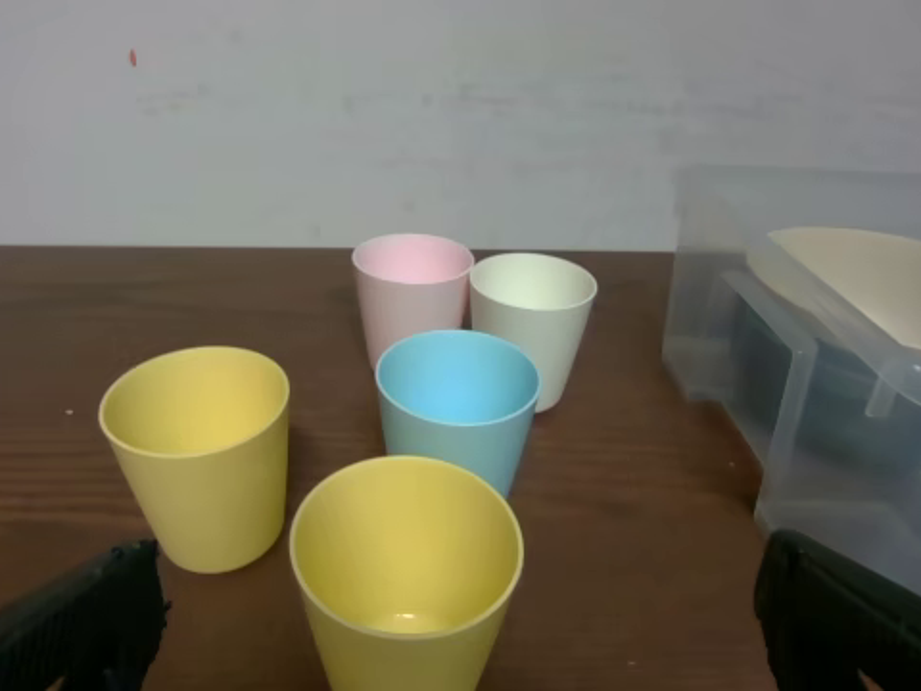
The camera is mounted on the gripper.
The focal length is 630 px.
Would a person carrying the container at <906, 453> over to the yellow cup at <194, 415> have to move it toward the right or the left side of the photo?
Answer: left
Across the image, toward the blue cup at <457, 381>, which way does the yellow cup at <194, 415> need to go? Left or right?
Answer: right
